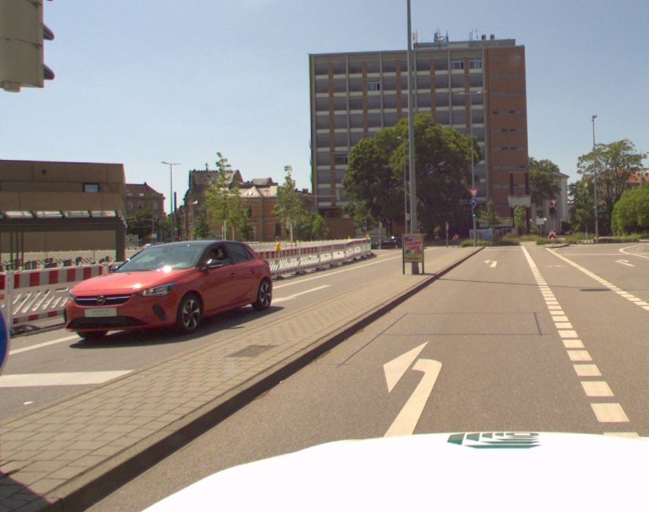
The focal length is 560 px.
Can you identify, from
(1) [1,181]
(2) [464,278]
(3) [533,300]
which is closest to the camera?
(3) [533,300]

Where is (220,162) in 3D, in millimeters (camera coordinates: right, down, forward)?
(-4892, -4800, 31291)

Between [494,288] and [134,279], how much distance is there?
27.0ft

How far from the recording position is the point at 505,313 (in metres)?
9.82

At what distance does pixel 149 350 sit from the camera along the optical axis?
8457 mm

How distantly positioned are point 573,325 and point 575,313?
4.57ft

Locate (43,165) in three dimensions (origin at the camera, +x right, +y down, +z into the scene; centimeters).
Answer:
(-1941, -674, 4813)

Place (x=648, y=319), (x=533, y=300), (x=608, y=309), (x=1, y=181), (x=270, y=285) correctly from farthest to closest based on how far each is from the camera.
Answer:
1. (x=1, y=181)
2. (x=270, y=285)
3. (x=533, y=300)
4. (x=608, y=309)
5. (x=648, y=319)

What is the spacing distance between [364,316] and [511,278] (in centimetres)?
871

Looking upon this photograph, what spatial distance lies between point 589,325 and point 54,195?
3759cm

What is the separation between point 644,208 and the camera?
62.9m

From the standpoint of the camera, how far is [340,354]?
7210 millimetres

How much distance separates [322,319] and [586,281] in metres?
9.32

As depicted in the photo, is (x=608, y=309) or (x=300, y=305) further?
(x=300, y=305)

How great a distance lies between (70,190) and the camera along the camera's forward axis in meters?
48.6

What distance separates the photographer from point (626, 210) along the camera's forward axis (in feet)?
217

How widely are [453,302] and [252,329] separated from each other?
15.5 feet

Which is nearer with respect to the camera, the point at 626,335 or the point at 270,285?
the point at 626,335

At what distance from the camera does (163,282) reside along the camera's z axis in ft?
31.1

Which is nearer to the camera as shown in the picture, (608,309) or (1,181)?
(608,309)

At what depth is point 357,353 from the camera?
7224mm

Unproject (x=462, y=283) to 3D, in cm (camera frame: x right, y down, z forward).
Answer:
(389, 81, 1546)

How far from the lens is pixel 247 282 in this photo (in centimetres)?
1134
